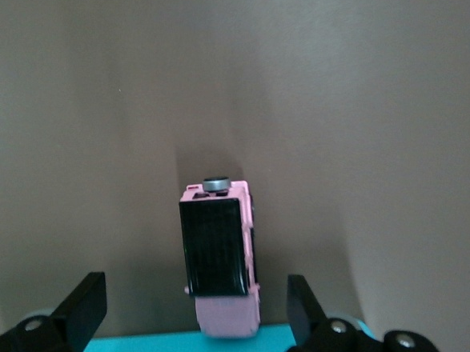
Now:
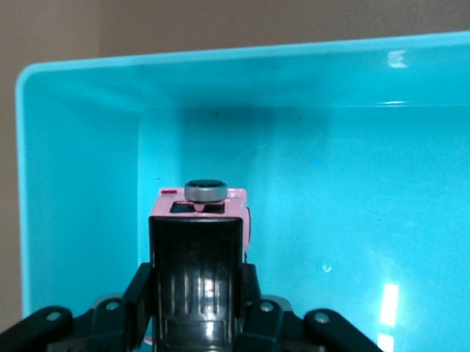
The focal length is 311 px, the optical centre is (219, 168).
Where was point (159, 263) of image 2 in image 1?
moved
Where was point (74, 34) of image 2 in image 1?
out of view
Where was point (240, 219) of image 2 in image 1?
moved
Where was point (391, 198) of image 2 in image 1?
out of view
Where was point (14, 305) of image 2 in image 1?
out of view
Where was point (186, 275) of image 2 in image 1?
moved
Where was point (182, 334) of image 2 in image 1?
moved
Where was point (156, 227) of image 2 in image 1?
moved
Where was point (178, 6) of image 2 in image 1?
[61, 263]
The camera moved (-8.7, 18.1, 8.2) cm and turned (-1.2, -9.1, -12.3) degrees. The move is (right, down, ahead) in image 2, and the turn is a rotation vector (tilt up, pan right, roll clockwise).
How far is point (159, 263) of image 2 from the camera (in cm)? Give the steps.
In image 1: it moved, so can't triangulate
Depth ≈ 14.6 cm
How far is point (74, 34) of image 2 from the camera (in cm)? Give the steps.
In image 1: out of view, so can't triangulate
Depth ≈ 26.8 cm
